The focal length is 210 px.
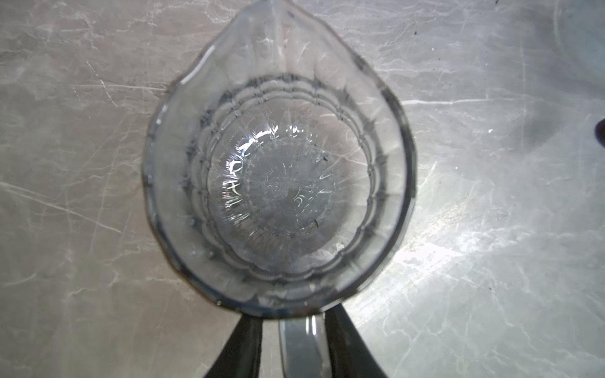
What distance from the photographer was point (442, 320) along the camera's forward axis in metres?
0.148

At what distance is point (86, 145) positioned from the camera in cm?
15.7

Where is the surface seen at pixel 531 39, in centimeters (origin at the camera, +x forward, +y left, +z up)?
(15.8, -17.7, 10.2)

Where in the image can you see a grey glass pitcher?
[278,183]

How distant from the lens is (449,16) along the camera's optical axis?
0.160 meters

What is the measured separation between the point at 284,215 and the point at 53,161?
6.89 inches

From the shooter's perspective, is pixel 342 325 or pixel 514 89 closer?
pixel 342 325

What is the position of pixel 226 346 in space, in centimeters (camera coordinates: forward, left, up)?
(6.9, 2.2, -4.9)

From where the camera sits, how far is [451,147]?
0.154 metres

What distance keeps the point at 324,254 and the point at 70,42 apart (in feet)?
0.797

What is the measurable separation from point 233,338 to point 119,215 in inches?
5.43

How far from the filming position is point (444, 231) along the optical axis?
5.96 inches

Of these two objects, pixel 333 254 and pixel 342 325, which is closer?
pixel 342 325

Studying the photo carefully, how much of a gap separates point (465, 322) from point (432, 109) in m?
0.143

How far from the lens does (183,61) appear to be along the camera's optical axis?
6.28 inches

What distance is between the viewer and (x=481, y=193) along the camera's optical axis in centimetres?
15.3

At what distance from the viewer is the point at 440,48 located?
6.24 inches

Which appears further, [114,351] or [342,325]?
[114,351]
